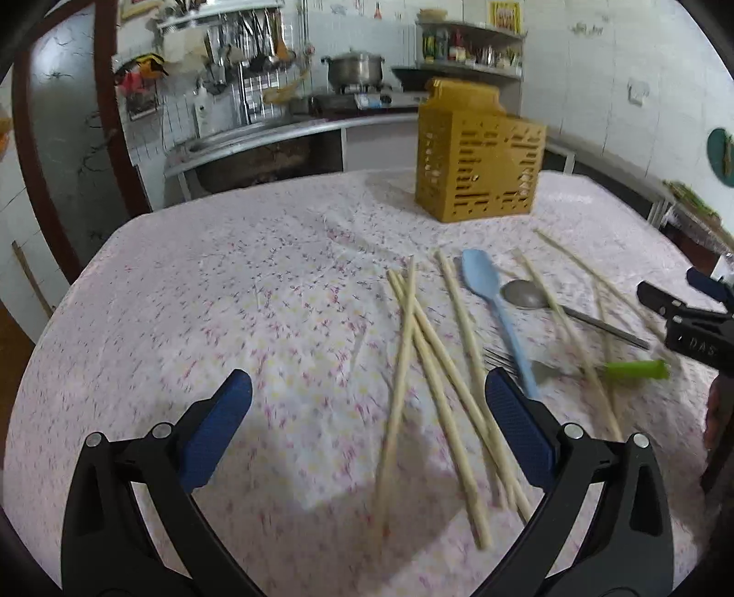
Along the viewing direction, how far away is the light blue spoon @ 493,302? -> Its depth is about 21.4 centimeters.
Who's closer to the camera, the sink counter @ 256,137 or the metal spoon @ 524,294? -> The metal spoon is the nearer one.
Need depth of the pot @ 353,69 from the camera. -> 93.6 centimeters from the camera.
